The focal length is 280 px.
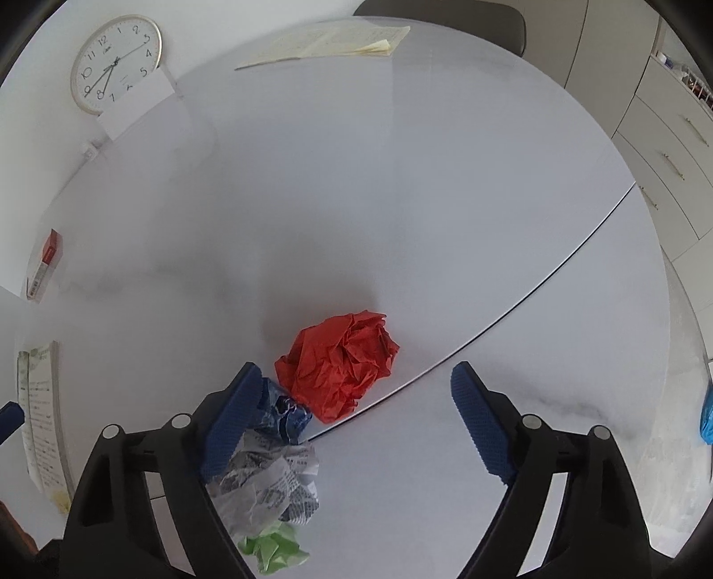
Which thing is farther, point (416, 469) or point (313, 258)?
point (313, 258)

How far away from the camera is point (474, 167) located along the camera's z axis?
0.201m

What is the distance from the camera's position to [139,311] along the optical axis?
19.1cm

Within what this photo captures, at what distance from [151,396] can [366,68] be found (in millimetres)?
449

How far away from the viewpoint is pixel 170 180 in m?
0.248

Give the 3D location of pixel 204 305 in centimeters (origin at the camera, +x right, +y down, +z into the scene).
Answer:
(-11.3, 0.9, 18.4)

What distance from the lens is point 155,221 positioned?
227 mm

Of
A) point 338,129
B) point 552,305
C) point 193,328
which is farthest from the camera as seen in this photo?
point 338,129

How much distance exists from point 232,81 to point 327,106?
0.841ft

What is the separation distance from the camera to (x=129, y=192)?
26.2 cm

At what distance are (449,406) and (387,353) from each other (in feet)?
0.177

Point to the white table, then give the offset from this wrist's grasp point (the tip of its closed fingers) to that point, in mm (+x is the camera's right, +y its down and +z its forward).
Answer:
[401,201], offset (33, -106, 66)

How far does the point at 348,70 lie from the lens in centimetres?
28.8

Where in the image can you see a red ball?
(341, 365)

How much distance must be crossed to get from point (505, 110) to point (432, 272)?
0.240m

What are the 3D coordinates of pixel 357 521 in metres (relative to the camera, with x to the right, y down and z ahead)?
(0.001, 0.137, 0.123)

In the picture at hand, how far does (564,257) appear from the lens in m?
0.164

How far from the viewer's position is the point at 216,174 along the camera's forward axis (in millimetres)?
235

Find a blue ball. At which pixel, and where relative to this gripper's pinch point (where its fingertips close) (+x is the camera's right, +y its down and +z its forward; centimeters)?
(285, 412), offset (-3.8, 2.6, 0.3)

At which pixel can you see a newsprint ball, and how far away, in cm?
(268, 486), 9.8 cm

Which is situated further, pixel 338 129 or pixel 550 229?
pixel 338 129
